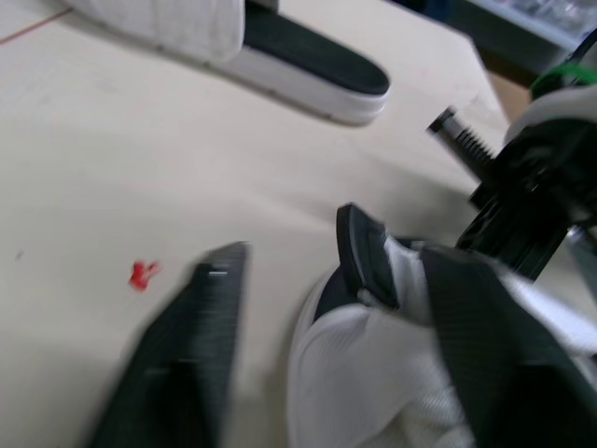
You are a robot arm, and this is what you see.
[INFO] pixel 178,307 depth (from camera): 0.073 meters
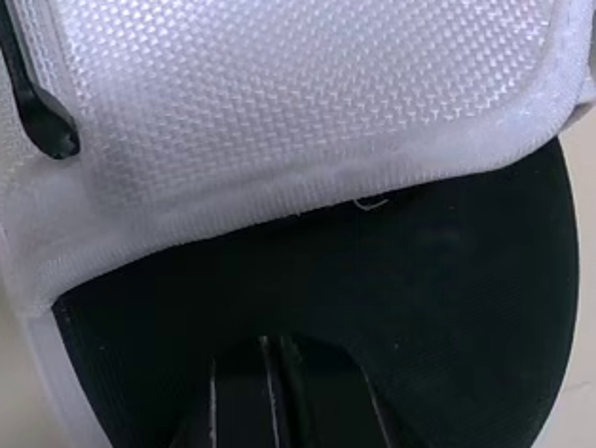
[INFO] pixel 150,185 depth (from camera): 0.089 meters
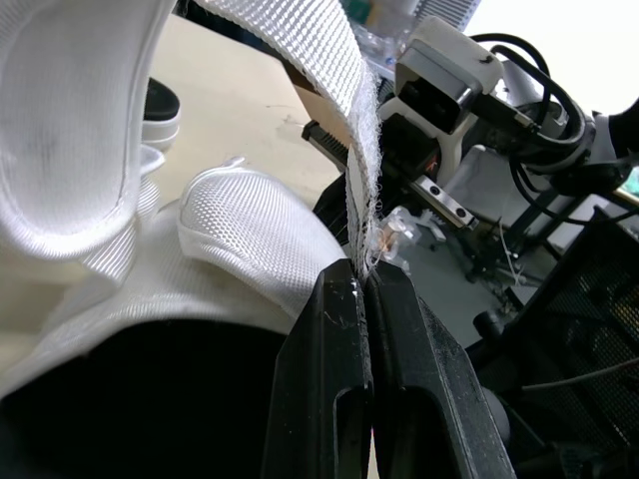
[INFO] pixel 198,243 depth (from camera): 0.099 meters
